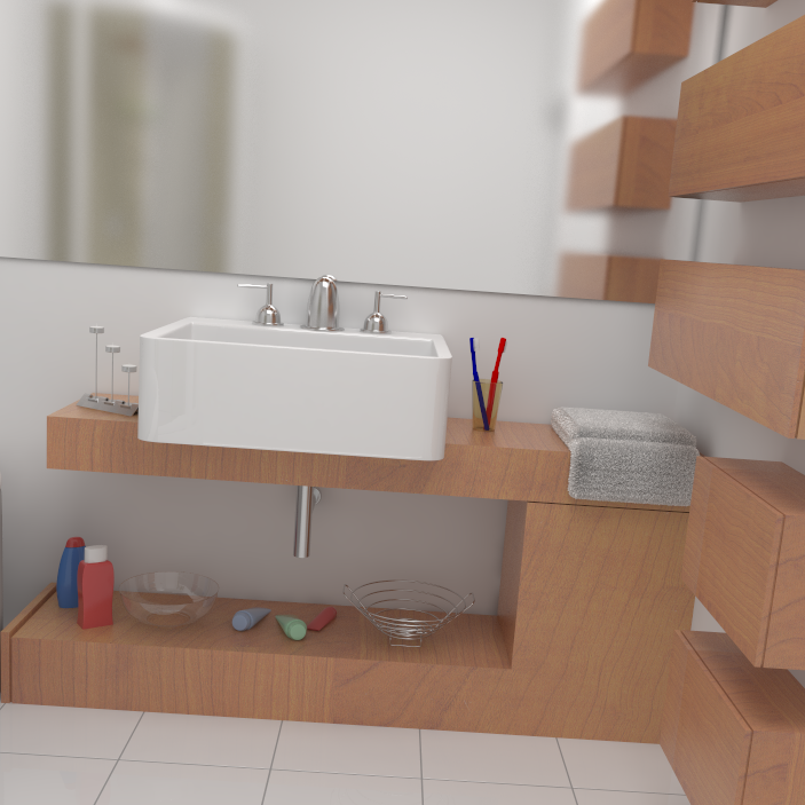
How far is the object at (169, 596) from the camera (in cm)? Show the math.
Edges: (119, 589), (218, 589)
Real span ≈ 25.0 cm
Apparent span = 218 - 119 = 99 px
Focal length ≈ 1020 px
Distance = focal length * real span / apparent span = 1020 * 25.0 / 99 = 257.6 cm
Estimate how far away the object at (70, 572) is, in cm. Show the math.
Edges: (74, 536), (65, 608)
Real span ≈ 18.6 cm
Apparent span = sqrt((74 - 65)^2 + (608 - 536)^2) = 73 px
Distance = focal length * real span / apparent span = 1020 * 18.6 / 73 = 259.9 cm
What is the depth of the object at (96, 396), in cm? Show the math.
Edges: (103, 327), (103, 411)
Real span ≈ 20.0 cm
Apparent span = 411 - 327 = 84 px
Distance = focal length * real span / apparent span = 1020 * 20.0 / 84 = 242.9 cm
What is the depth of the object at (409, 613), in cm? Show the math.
Edges: (347, 599), (475, 599)
Real span ≈ 32.3 cm
Apparent span = 475 - 347 = 128 px
Distance = focal length * real span / apparent span = 1020 * 32.3 / 128 = 257.4 cm
